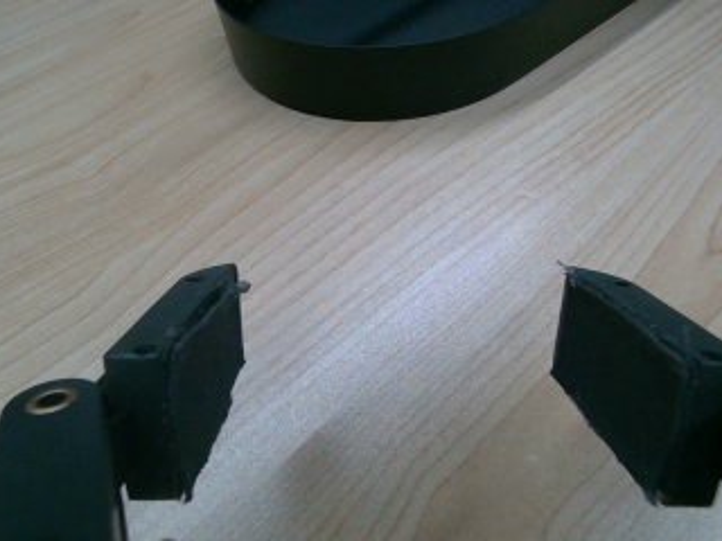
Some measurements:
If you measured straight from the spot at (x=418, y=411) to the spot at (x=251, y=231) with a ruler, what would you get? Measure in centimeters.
8.2 cm

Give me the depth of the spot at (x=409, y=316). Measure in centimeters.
14.1 cm

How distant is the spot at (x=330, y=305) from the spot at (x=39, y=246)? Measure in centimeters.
10.9 cm

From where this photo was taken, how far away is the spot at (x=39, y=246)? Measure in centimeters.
17.0 cm

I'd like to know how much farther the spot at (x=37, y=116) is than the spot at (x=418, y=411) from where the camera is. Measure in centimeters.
9.0 cm

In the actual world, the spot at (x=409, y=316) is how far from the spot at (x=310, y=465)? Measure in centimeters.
4.9 cm

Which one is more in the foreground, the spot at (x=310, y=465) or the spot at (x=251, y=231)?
the spot at (x=310, y=465)

